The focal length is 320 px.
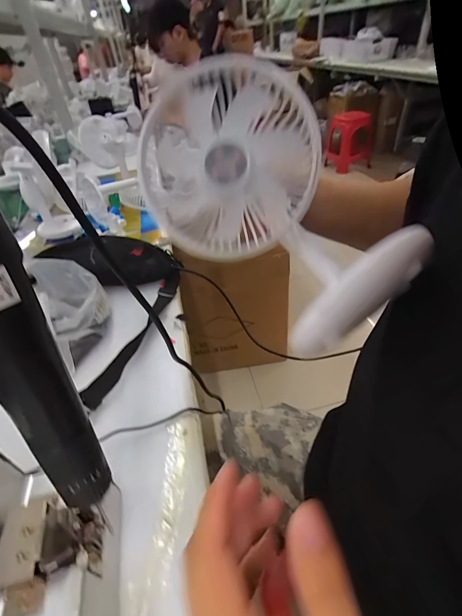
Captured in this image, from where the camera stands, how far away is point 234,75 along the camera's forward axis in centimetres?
22.8

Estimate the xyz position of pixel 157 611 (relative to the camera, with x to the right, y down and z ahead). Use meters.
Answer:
(-0.058, 0.237, 0.249)

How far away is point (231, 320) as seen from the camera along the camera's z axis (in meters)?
1.218

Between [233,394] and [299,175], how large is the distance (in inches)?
48.42

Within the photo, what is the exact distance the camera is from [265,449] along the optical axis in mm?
507

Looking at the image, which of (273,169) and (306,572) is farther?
(273,169)

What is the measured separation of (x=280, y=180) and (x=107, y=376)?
0.315m

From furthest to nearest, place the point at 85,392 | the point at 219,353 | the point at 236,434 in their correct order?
1. the point at 219,353
2. the point at 236,434
3. the point at 85,392

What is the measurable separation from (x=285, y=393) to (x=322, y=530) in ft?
4.353

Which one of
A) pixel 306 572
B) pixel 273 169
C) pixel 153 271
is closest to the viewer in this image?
pixel 306 572

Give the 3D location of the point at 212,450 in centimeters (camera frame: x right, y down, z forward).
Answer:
(-3.2, 24.2, 54.0)

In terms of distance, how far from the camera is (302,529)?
139 mm

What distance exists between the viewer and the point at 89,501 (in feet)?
0.698

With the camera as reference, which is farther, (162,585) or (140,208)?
(140,208)

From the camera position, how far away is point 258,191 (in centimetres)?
25.0

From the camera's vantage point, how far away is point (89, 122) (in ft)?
2.980

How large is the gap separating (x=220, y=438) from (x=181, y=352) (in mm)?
178

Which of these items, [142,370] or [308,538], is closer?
[308,538]

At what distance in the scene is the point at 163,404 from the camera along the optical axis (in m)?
0.449

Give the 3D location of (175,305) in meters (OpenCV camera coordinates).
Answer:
(-0.094, -0.004, 0.542)

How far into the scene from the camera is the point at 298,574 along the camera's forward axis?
13.0 cm

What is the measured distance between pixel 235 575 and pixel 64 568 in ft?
0.486

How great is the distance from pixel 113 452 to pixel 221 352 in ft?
3.176
